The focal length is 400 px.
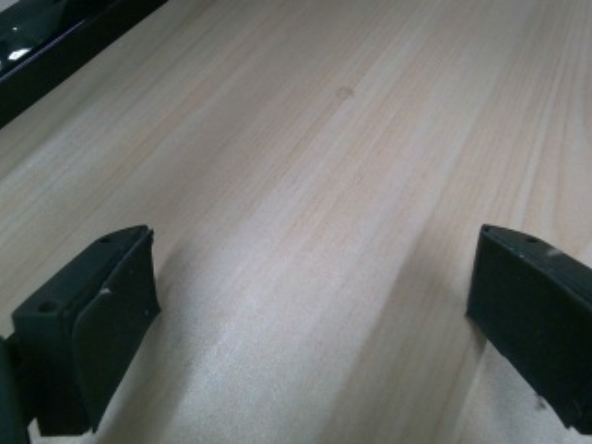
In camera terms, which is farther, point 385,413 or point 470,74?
point 470,74

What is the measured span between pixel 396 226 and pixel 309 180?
0.094 feet

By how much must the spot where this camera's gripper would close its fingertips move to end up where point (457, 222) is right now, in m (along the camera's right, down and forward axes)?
(0.043, -0.007, 0.003)

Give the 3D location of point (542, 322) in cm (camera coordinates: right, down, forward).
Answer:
(4.1, 1.7, 6.9)

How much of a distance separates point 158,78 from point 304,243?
0.080 m

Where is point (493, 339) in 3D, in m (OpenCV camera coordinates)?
(0.043, 0.026, 0.091)

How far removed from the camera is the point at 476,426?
9.2 cm

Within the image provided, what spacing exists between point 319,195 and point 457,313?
49mm

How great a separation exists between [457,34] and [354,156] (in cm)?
7.5

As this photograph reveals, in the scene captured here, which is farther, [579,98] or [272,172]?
[579,98]

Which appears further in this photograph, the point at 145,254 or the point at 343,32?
the point at 343,32

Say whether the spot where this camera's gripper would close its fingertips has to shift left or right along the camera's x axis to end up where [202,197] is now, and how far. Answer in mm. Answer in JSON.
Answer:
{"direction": "left", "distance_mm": 31}

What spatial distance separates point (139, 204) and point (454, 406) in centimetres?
9.7

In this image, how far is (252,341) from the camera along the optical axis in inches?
3.86

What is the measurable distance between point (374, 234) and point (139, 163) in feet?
0.241

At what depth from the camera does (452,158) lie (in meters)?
0.128

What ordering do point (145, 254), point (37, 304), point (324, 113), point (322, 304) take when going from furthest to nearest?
point (324, 113), point (322, 304), point (145, 254), point (37, 304)

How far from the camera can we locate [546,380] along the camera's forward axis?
69 mm

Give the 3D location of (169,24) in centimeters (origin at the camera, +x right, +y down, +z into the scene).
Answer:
(-4.9, -7.6, 15.2)

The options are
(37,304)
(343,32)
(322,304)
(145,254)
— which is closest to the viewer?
(37,304)

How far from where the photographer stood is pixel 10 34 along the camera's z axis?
0.414ft

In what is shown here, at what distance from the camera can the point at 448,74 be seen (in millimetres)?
147

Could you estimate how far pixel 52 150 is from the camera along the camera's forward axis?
0.121 m

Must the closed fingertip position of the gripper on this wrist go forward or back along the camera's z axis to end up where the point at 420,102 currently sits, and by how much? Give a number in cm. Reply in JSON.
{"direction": "forward", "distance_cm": 2.6}

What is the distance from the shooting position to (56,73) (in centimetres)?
13.3

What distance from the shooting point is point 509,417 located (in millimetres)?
94

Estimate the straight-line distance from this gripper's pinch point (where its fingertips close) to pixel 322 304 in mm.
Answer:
17
